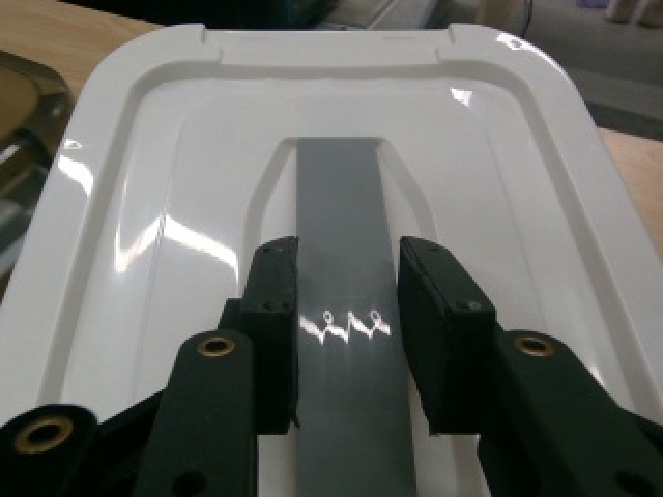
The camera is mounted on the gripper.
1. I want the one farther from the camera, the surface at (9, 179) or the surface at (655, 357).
the surface at (9, 179)
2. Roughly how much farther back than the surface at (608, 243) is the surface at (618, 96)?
~1305 mm
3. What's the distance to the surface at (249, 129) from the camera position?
~171 mm
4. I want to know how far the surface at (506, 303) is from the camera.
~115 mm
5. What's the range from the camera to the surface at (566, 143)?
~153 mm
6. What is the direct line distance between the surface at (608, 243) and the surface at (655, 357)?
~34 mm
